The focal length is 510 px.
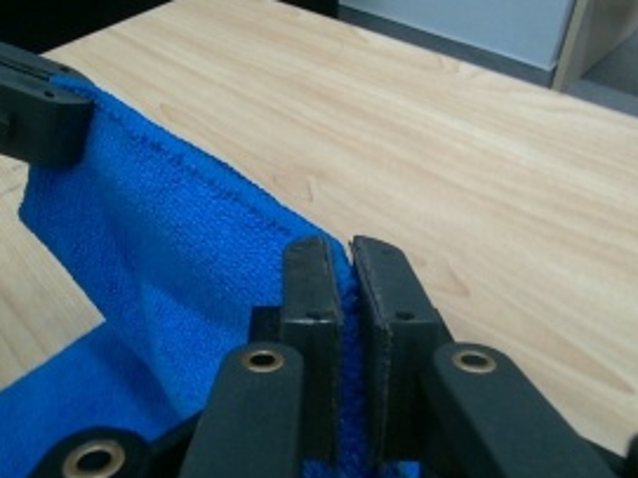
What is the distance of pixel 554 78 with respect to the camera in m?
1.39

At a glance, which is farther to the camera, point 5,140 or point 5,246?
point 5,246

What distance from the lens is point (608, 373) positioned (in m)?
0.21

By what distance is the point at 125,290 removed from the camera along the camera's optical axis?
15.2cm

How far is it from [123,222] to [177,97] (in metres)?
0.25

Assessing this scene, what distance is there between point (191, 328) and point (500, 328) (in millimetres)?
144

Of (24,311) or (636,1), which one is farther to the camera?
(636,1)

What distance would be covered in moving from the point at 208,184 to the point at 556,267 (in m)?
0.18

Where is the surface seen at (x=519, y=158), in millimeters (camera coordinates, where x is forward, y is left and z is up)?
(304, -116, 47)

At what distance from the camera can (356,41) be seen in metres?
0.42

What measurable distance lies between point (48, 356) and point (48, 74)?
133 millimetres

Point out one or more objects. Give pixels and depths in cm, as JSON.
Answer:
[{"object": "towel", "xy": [161, 248], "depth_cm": 13.7}]

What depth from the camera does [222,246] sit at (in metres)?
0.13

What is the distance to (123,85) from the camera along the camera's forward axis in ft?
1.28

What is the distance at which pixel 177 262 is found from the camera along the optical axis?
0.444 feet

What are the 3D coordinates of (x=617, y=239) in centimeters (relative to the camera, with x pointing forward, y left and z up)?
(25.6, -14.6, 0.0)

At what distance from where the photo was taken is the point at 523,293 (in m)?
0.23

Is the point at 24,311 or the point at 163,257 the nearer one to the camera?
the point at 163,257
